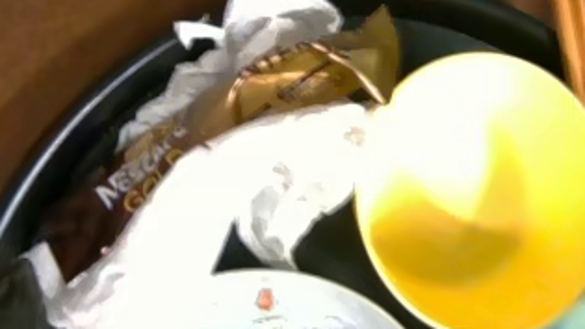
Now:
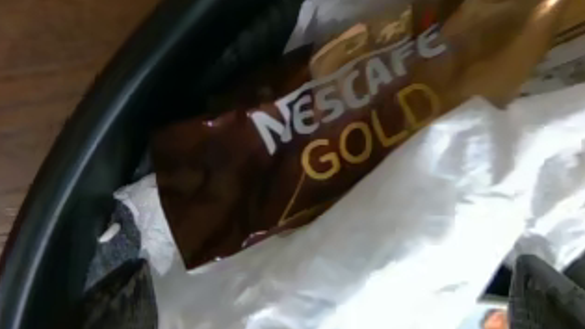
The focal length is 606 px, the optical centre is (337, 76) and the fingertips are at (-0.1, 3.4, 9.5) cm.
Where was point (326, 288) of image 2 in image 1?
[134, 246]
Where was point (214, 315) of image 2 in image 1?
[81, 288]
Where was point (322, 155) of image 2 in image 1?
[134, 199]
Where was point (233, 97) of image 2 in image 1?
[85, 182]
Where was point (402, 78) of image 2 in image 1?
[168, 150]
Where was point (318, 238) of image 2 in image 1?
[130, 226]
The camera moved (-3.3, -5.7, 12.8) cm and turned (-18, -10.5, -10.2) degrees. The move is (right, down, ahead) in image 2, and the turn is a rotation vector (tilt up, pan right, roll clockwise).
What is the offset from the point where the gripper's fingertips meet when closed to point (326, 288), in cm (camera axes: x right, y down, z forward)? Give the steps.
Match in image 1: (134, 246)
Lens distortion: small
Corrected for the turn = (134, 246) rotated by (18, 10.5, 10.2) degrees = (247, 23)
Shift in y = 23 - 288 = -265 px
Pixels from centre = 23 - 76 = -53 px
Depth = (focal length * move down - pixels from centre * move ahead) / shift = (606 * (-5.7) - (-53) * 12.8) / (-265) = (-3454.2 - (-678.4)) / (-265) = -2775.8 / (-265) = 10.5 cm
Right of the camera = (x - centre x) * depth / focal length = (326 - 337) * 10.5 / 606 = -0.2 cm
Down from the camera = (y - centre y) * depth / focal length = (288 - 76) * 10.5 / 606 = 3.7 cm
From the fingertips = (right, down, depth) - fingertips = (-0.2, 3.7, 10.5) - (-0.1, 3.4, 9.5) = (-0.1, 0.3, 1.0) cm
Between the fingers? maybe
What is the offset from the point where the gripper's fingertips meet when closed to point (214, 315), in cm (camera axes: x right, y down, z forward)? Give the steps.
Match in image 1: (81, 288)
Lens distortion: small
Corrected for the turn = (81, 288) rotated by (18, 10.5, 10.2) degrees = (199, 50)
Shift in y = 50 - 315 = -265 px
Pixels from centre = 50 - 76 = -26 px
Depth = (focal length * move down - pixels from centre * move ahead) / shift = (606 * (-5.7) - (-26) * 12.8) / (-265) = (-3454.2 - (-332.8)) / (-265) = -3121.4 / (-265) = 11.8 cm
Right of the camera = (x - centre x) * depth / focal length = (214 - 337) * 11.8 / 606 = -2.4 cm
Down from the camera = (y - centre y) * depth / focal length = (315 - 76) * 11.8 / 606 = 4.7 cm
From the fingertips = (right, down, depth) - fingertips = (-2.4, 4.7, 11.8) - (-0.1, 3.4, 9.5) = (-2.3, 1.3, 2.3) cm
Between the fingers? no
